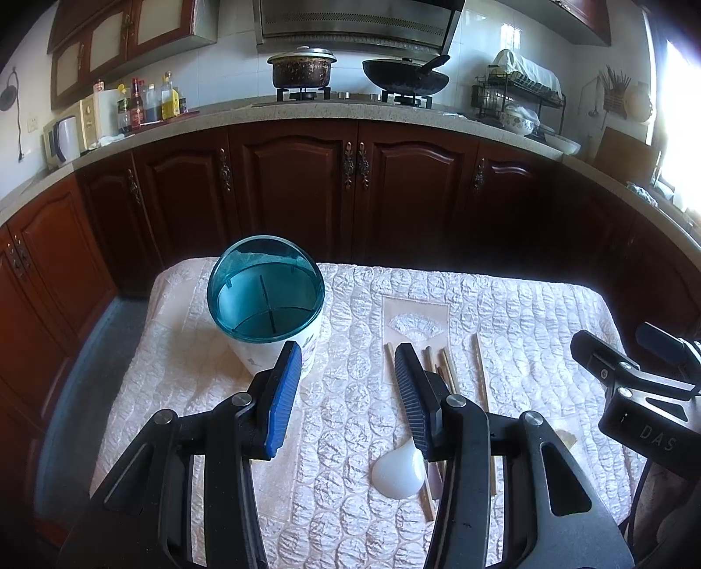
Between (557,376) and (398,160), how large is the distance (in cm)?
72.2

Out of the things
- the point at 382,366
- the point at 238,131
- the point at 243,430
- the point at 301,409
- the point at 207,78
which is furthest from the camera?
the point at 207,78

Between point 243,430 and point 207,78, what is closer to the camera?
point 243,430

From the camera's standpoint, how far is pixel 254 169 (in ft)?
2.498

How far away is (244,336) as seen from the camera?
8.90 inches

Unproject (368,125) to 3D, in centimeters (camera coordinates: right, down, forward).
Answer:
(6.4, -47.4, 69.3)

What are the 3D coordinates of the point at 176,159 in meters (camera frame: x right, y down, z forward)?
(-0.569, -0.427, 0.698)

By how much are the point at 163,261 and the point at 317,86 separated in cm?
92.9

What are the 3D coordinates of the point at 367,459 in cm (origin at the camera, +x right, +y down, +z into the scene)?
(2.2, 18.1, 24.0)

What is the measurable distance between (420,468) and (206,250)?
994 millimetres

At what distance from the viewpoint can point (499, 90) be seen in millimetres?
892

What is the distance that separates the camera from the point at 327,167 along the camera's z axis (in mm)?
777

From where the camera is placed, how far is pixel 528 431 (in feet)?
0.191

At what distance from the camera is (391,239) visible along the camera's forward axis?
0.947m

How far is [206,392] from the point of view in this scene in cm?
28.4

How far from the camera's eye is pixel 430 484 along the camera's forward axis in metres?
0.214

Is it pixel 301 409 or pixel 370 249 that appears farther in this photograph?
pixel 370 249

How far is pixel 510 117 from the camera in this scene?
31.29 inches

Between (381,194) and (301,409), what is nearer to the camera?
(301,409)

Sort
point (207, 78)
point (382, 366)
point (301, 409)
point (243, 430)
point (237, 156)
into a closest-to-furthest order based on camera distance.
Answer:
point (243, 430), point (301, 409), point (382, 366), point (237, 156), point (207, 78)

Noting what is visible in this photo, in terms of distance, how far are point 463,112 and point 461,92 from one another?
11.5 centimetres

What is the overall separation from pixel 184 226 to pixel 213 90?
76.6cm

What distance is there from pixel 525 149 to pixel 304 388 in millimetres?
987
